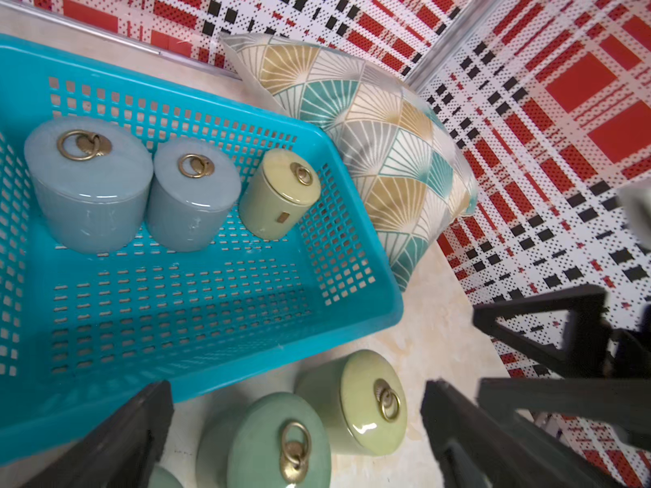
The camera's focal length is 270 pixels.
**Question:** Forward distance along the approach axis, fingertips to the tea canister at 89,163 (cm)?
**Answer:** About 14.0 cm along the axis.

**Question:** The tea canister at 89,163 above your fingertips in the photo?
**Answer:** Yes.

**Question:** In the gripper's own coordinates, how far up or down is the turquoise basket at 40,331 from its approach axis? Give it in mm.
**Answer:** You'd move 69 mm down.

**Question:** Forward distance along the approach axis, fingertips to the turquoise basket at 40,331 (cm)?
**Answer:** About 10.1 cm along the axis.

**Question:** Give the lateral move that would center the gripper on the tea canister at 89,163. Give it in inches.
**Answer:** 5.9 in left, roughly.

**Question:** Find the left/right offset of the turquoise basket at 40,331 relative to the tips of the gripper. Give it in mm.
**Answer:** Looks like 201 mm left.

